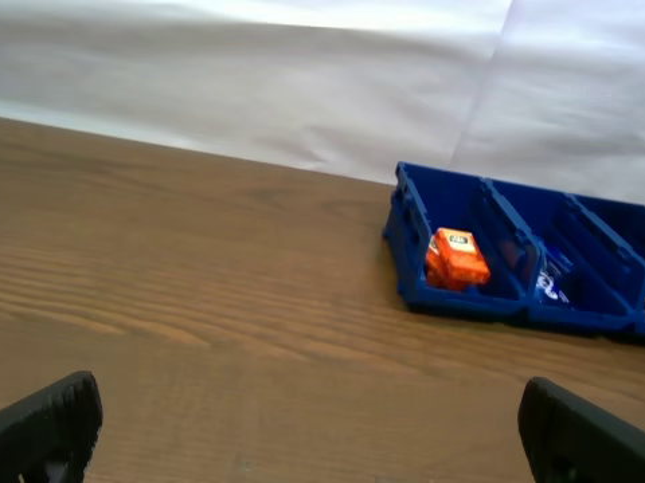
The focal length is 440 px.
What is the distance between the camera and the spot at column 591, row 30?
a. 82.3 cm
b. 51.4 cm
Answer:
b. 51.4 cm
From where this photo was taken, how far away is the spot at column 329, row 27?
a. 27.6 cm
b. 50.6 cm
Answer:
b. 50.6 cm
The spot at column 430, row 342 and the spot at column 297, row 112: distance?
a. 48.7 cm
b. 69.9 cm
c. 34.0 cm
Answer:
c. 34.0 cm
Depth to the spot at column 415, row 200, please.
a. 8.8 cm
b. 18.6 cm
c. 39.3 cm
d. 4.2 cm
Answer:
c. 39.3 cm
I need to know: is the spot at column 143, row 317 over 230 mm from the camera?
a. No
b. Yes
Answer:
b. Yes
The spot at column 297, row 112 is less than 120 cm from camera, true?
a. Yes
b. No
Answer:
a. Yes
